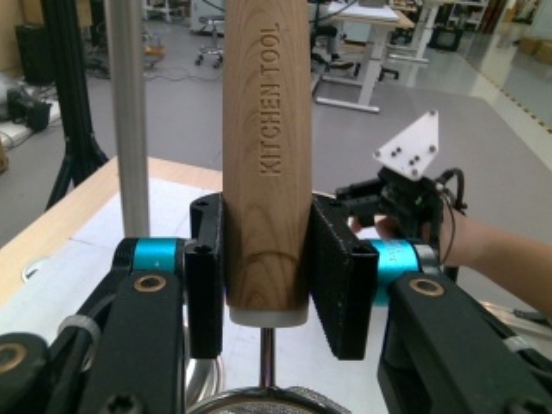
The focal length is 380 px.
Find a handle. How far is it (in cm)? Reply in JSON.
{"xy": [266, 187], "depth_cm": 9.3}
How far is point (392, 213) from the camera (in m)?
0.405
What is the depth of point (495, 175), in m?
2.301
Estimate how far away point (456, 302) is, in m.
0.065
